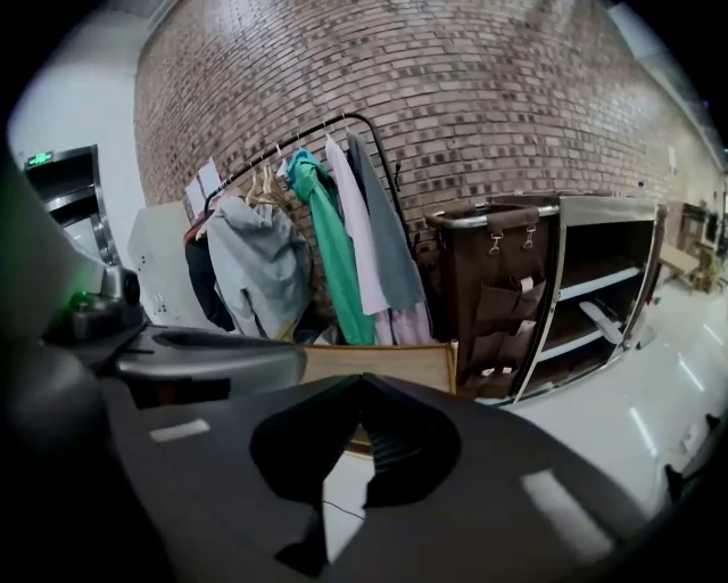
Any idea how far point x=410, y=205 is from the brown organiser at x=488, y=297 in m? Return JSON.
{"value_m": 0.618}
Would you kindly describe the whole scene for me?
This is a wide, fisheye-style view of an indoor space, with dark equipment filling the foreground. Behind it, several garments hang in front of a patterned wall, next to a cart with a pocketed side and open shelves. A pale floor stretches away on the right, and a lit green sign is visible on the left.
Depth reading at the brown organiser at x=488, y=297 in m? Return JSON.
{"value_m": 0.428}
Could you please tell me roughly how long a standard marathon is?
A standard marathon is about 42.2 kilometres, or 26.2 miles, long.
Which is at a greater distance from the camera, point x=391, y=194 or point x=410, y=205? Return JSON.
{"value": "point x=410, y=205"}
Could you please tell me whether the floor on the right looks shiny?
Yes, it does.
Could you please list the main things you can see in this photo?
I can see a rack of hanging clothes, a brown fabric organiser with pockets, a shelved cart, a brick wall and parts of the robot or gripper.
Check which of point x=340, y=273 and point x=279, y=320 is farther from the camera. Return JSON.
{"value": "point x=279, y=320"}
